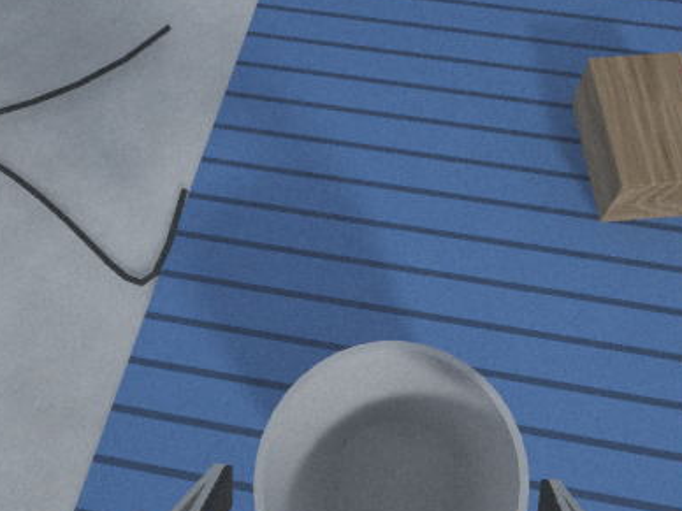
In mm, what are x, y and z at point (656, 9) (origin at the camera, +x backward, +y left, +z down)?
(-370, -201, -157)

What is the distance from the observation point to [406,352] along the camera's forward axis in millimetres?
217

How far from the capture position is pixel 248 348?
30.5cm

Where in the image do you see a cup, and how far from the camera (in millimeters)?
(391, 485), 267 millimeters

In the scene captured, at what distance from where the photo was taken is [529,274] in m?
0.305

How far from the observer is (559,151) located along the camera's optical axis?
33.4cm

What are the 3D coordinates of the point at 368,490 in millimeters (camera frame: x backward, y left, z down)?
(-267, -12, 106)

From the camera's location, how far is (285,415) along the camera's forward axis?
214 millimetres

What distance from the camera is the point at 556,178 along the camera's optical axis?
32.7 cm

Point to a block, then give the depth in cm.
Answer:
[645, 137], 29.0 cm

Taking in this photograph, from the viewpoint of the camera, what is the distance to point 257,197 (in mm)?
341

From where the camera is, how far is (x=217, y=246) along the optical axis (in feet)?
1.084
